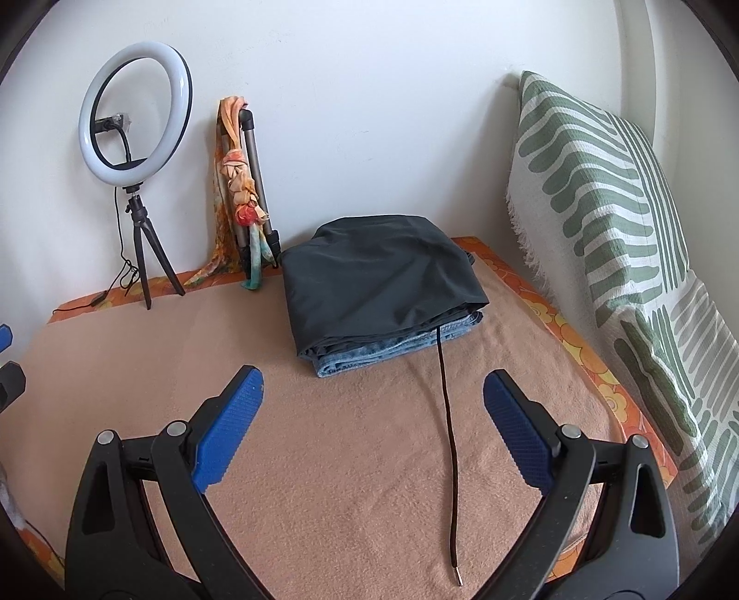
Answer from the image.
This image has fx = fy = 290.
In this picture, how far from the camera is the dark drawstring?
Roughly 9.6 in
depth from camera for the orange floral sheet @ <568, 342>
Roughly 14.1 in
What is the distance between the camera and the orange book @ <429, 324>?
I'd need a view that shows the orange book, and this one doesn't.
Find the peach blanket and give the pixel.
<346, 462>
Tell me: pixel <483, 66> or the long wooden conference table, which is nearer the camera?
I can't find the long wooden conference table in this picture.
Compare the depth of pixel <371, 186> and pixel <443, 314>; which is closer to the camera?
Pixel <443, 314>
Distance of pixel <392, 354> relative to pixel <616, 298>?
Roughly 14.7 in
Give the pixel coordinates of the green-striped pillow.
<600, 208>
